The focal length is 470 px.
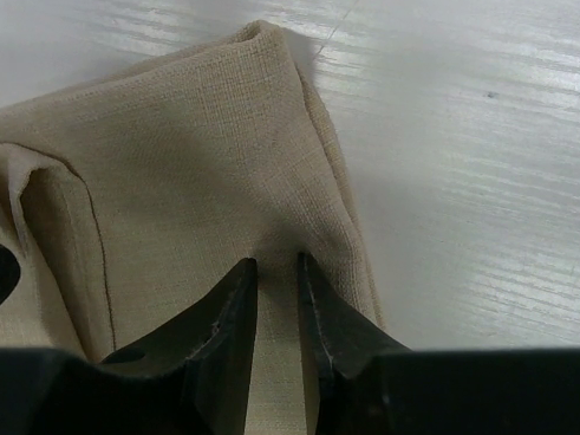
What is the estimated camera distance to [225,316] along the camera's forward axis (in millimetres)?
97

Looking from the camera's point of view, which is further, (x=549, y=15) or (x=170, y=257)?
(x=170, y=257)

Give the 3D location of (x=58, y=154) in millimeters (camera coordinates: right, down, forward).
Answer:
(-75, -20, 150)

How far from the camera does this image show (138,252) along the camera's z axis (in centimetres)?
15.9

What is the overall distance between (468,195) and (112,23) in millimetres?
119

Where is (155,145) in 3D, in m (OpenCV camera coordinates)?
(-0.041, -0.022, 0.141)

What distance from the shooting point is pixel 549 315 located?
0.453ft

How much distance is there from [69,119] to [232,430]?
10.7 cm

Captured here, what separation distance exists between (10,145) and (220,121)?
0.244ft

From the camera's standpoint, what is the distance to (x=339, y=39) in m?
0.130

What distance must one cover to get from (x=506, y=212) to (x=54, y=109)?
0.456ft

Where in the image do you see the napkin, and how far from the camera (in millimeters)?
[196,145], 137 millimeters

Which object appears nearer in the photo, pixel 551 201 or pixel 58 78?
pixel 551 201

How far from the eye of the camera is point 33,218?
6.17 inches

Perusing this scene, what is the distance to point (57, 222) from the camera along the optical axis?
6.16 inches

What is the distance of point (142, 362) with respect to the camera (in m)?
0.072

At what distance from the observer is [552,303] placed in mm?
137
